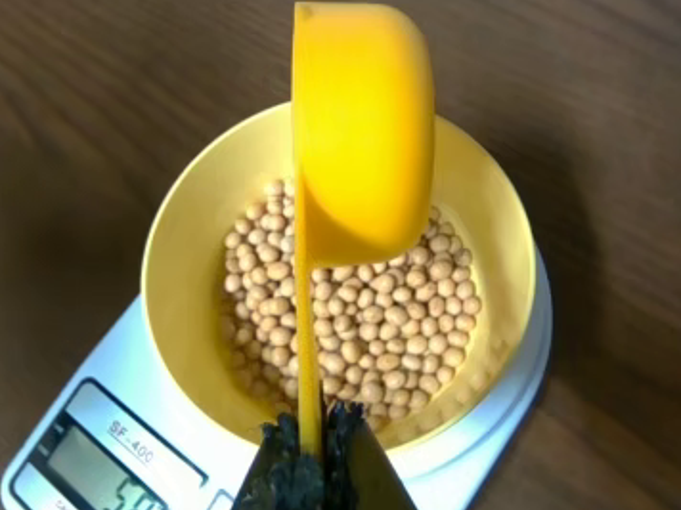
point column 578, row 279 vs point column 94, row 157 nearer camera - point column 578, row 279
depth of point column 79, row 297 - 29 cm
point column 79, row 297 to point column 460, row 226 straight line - 18 cm
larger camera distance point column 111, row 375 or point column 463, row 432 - point column 111, row 375
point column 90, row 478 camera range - 23 cm
